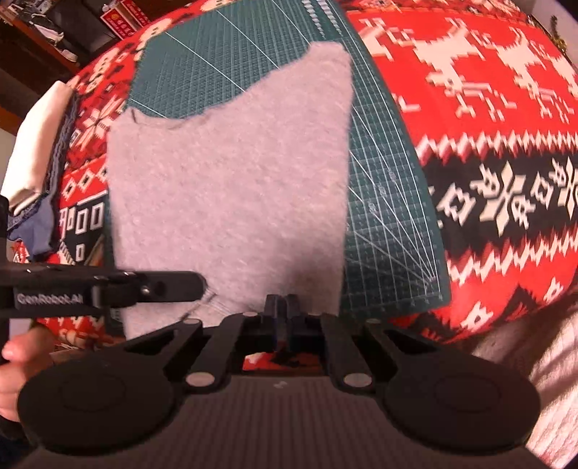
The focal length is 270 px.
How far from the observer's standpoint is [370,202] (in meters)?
0.180

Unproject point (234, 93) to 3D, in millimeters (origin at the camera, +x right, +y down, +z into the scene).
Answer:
(-44, -142, 238)

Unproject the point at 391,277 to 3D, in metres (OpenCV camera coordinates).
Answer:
(0.074, 0.027, 0.166)

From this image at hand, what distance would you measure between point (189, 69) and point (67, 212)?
24.9cm

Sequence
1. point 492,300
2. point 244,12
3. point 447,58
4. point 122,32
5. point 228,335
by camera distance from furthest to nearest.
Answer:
point 122,32, point 244,12, point 447,58, point 492,300, point 228,335

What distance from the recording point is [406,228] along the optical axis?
0.169 metres

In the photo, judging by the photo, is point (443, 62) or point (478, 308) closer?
point (478, 308)

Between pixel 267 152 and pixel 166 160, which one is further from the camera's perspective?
pixel 166 160

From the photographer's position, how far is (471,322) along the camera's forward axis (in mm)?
143

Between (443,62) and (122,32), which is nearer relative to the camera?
(443,62)

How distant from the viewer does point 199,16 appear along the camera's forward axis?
30.9 cm

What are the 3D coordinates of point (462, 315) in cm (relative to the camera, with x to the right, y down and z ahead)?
(12.6, 5.4, 14.6)

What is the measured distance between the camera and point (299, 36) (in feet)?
0.779

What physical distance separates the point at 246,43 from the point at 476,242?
1.019ft

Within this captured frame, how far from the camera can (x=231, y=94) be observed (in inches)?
9.38

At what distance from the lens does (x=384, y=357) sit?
2.60 inches

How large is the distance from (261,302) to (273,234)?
0.149 ft

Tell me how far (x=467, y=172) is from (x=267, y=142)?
0.156 metres

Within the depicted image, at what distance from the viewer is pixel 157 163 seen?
21.9cm

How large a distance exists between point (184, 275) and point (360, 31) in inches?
11.65

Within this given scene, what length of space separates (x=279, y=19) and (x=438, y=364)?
368 mm

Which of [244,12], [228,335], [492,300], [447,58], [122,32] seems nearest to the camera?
[228,335]

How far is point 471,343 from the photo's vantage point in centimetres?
14.0
